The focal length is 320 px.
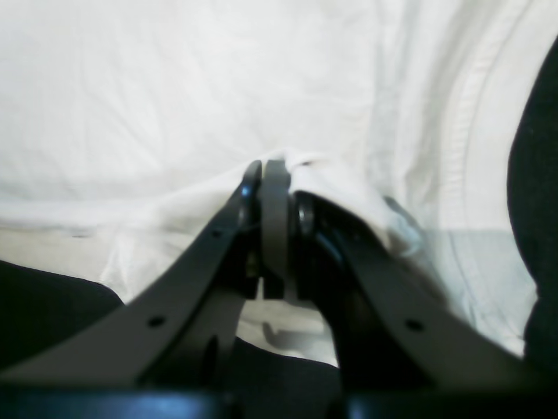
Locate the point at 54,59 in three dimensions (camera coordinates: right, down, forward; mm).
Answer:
(-181, -121, 259)

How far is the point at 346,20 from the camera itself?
17.9cm

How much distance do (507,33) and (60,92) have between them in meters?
0.311

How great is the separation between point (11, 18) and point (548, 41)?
388mm

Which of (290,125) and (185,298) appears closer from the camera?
(185,298)

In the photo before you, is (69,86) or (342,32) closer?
(342,32)

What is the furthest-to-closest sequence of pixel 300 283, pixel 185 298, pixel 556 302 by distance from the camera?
1. pixel 556 302
2. pixel 300 283
3. pixel 185 298

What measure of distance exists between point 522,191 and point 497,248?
3.3 centimetres

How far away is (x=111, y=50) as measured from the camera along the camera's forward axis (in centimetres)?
23.8

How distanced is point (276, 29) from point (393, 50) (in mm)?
70

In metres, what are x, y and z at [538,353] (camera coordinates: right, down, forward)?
(0.139, 0.077, 0.166)

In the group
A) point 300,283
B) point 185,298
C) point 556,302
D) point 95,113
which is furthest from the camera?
point 95,113

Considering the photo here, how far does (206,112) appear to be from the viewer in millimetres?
217

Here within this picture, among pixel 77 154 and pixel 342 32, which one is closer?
pixel 342 32

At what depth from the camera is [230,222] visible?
90mm

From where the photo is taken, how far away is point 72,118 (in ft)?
0.851

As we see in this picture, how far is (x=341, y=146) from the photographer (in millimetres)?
191

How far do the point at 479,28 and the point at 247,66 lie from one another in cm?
12.9

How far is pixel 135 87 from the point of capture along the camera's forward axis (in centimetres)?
23.5

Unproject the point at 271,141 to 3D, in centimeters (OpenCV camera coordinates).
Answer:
(-0.5, -4.3, 20.4)

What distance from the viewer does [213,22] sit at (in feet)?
0.670

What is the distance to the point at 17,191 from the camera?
0.951 feet

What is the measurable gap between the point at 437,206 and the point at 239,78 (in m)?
0.144
